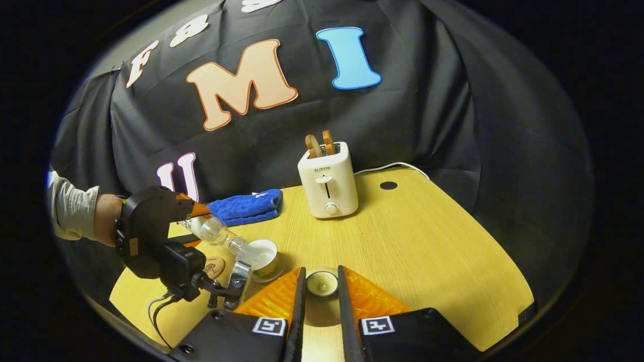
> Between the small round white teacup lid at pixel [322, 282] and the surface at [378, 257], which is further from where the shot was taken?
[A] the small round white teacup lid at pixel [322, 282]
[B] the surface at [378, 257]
[B] the surface at [378, 257]
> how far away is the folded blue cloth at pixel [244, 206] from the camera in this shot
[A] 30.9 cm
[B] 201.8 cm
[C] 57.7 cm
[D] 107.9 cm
[C] 57.7 cm
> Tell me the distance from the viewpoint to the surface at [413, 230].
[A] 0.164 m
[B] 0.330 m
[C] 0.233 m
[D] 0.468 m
[B] 0.330 m
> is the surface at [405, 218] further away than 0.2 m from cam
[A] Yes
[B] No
[A] Yes
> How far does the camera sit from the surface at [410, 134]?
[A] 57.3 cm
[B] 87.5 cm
[A] 57.3 cm
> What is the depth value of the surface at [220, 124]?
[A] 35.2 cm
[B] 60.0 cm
[B] 60.0 cm
